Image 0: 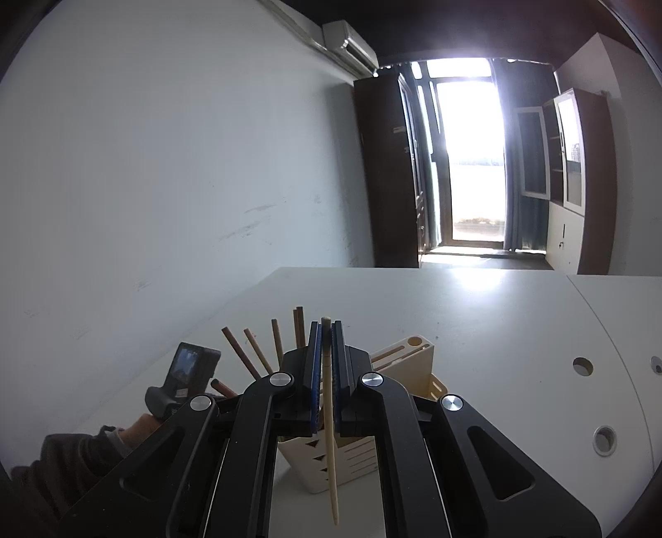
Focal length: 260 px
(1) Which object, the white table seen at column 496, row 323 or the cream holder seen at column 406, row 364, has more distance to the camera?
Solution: The white table.
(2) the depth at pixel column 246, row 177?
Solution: Approx. 95.2 cm.
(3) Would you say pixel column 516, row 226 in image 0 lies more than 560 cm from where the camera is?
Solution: No.
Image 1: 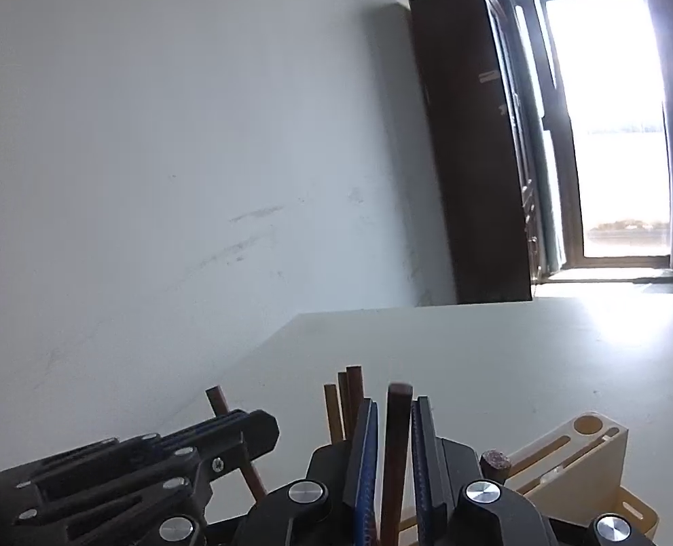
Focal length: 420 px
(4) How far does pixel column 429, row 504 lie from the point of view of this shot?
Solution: Approx. 7.5 cm.
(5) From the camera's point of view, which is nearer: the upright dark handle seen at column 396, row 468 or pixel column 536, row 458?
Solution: The upright dark handle seen at column 396, row 468.
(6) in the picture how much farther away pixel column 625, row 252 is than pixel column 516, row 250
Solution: Approx. 53.2 cm.
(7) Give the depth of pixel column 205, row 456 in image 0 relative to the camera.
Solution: Approx. 5.2 cm.
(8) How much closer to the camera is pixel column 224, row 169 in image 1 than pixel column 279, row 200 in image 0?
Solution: 19.9 cm.
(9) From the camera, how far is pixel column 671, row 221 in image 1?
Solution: Approx. 217.9 cm.
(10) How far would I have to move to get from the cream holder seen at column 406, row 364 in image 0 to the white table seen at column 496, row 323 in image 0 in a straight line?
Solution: Approx. 39.4 cm.
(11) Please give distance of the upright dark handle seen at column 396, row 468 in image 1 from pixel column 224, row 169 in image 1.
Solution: Approx. 93.7 cm.
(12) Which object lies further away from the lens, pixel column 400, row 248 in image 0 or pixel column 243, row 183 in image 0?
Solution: Pixel column 400, row 248 in image 0.
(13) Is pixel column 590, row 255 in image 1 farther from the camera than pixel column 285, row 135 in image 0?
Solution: Yes.
